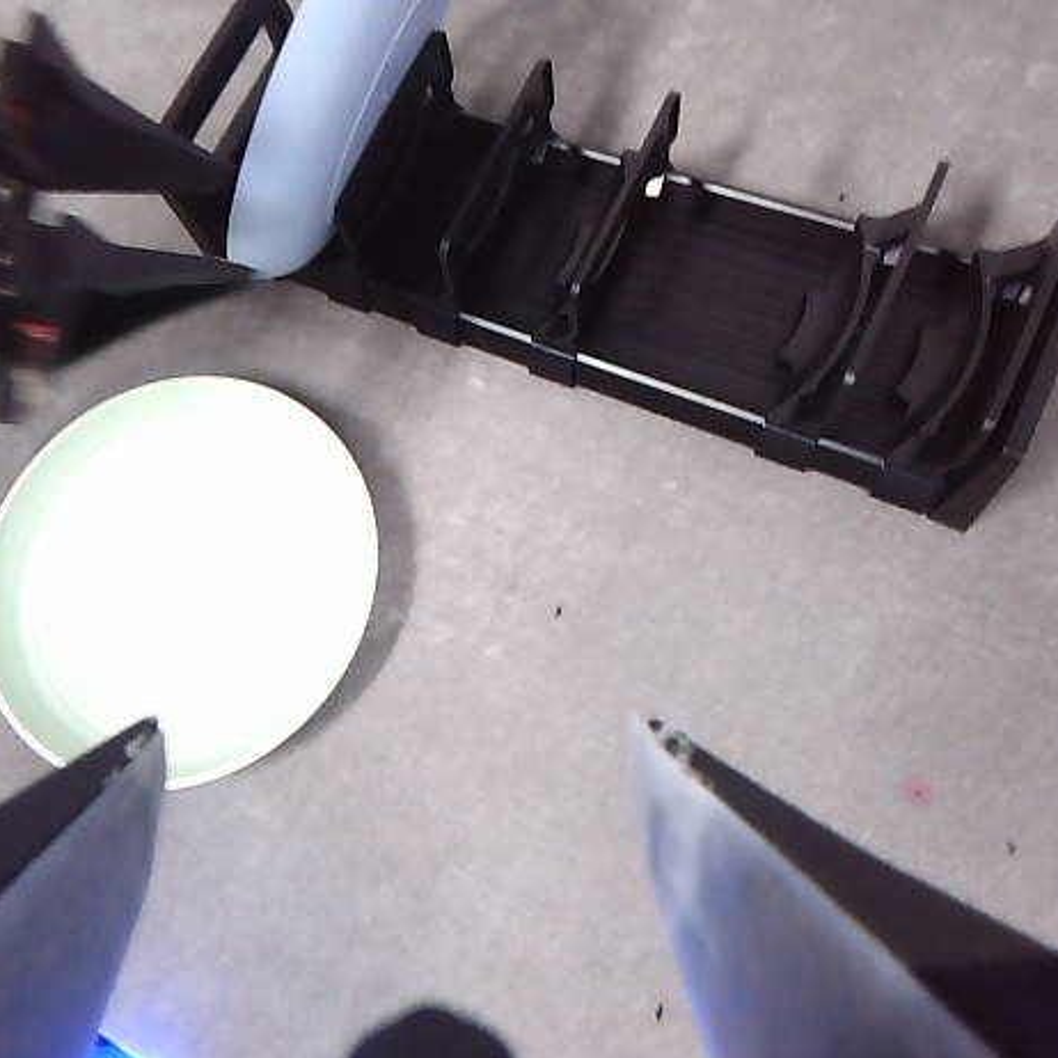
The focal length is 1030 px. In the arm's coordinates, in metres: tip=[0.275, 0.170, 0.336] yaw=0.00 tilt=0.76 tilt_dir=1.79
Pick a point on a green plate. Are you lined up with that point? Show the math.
Green plate: pixel (182, 575)
Where the gripper would land if lowered vertically: (564, 886)
Offset right in the image ≈ -0.179 m
Offset up in the image ≈ 0.144 m
Image right, in the arm's axes = (cos(yaw), sin(yaw)) = (cos(0.00), sin(0.00)) = (1.000, 0.000)
Image up, in the arm's axes = (-sin(yaw), cos(yaw)) = (0.000, 1.000)
Move = offset right × image right + offset up × image up = -0.179 × (1.000, 0.000) + 0.144 × (0.000, 1.000) = (-0.179, 0.144) m
Target = tip + move = (0.275, 0.170) + (-0.179, 0.144) = (0.096, 0.314) m
Distance to move = √((-0.179)² + 0.144²) = 0.230 m
Lined up (within 0.02 m)? 0.230 ≥ 0.02, so no
